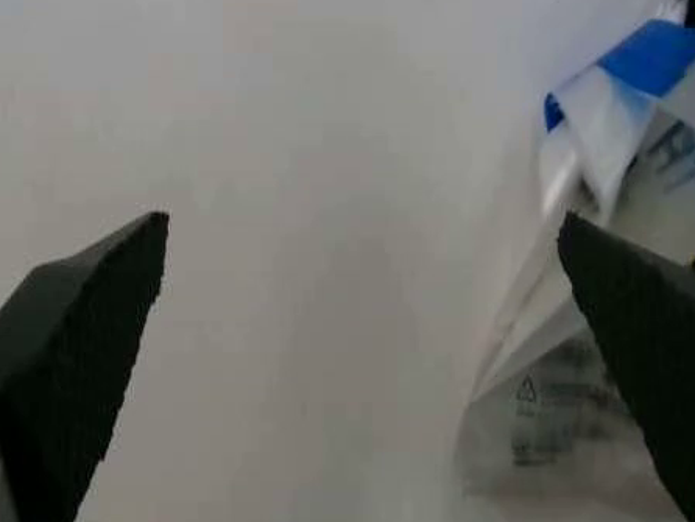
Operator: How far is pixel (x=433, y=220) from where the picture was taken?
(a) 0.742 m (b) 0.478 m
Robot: (b)
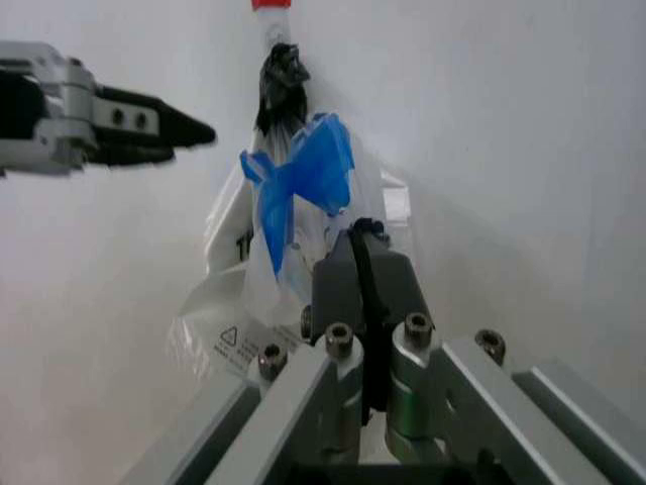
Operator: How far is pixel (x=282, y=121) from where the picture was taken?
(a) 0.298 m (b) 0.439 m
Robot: (b)
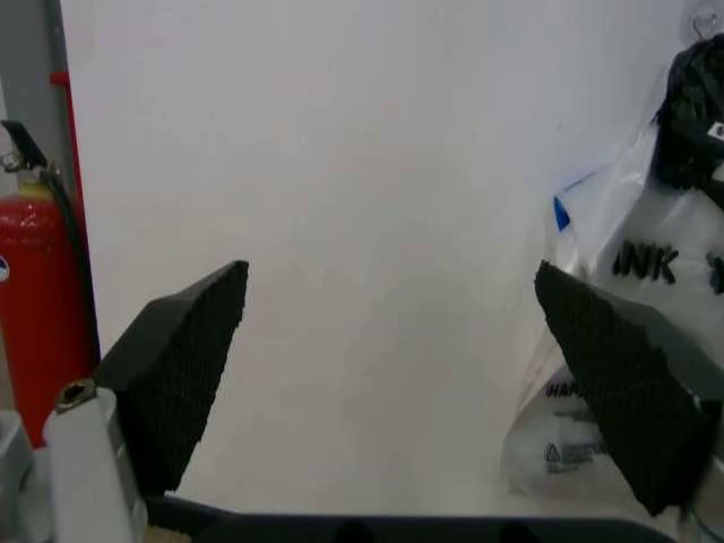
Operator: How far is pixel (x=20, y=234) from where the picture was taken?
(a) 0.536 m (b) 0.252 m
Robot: (a)
